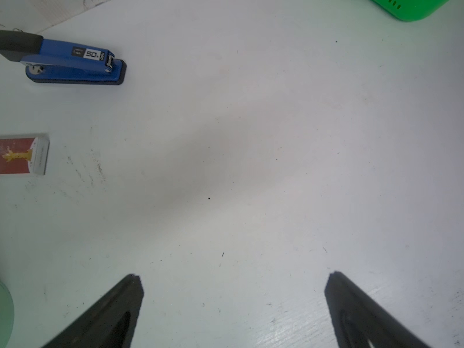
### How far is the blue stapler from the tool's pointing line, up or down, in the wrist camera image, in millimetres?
I'd say 93 millimeters up.

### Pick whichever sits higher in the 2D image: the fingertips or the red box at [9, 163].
In the 2D image, the red box at [9, 163] appears higher than the fingertips.

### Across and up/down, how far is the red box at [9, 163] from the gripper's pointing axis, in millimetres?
The gripper should go 307 millimeters left and 23 millimeters down.

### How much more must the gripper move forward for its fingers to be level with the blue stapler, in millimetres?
236 millimeters ahead.

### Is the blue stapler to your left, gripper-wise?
yes

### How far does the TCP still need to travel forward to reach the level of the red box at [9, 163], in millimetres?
180 millimeters forward.

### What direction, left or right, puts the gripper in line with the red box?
My answer: left.

